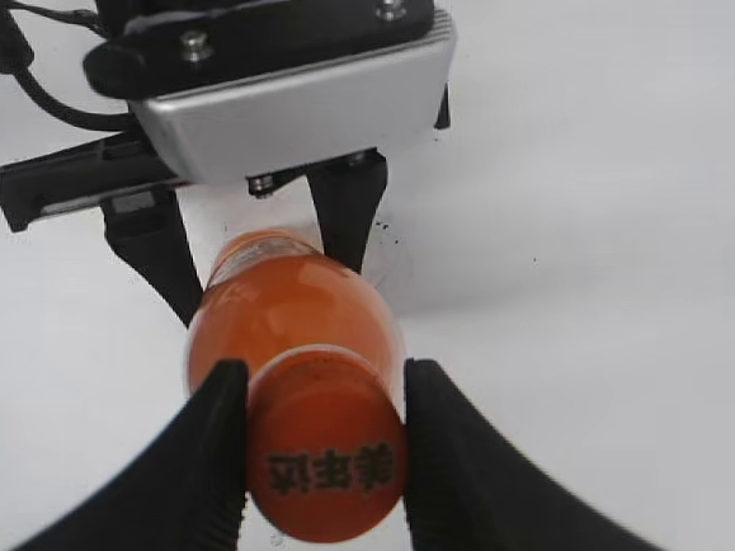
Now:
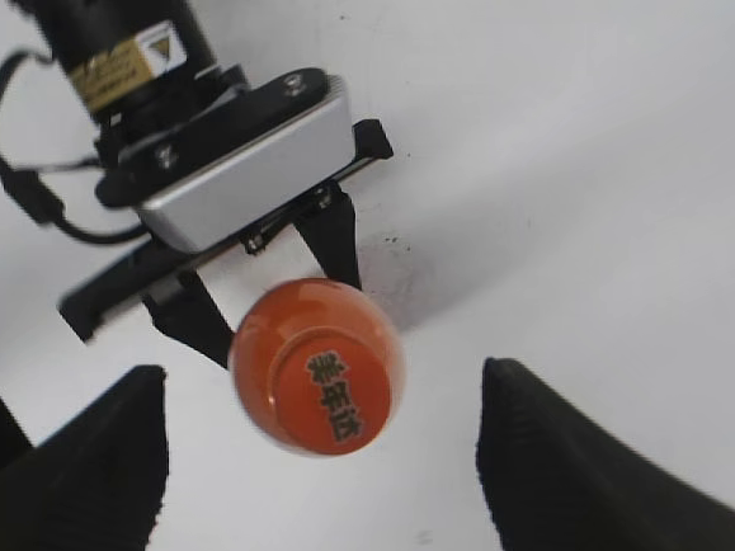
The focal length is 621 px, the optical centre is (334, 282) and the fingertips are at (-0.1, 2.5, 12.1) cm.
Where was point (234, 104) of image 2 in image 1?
[298, 6]
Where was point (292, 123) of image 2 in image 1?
[374, 57]
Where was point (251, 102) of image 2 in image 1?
[325, 10]
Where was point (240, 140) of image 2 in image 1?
[301, 58]
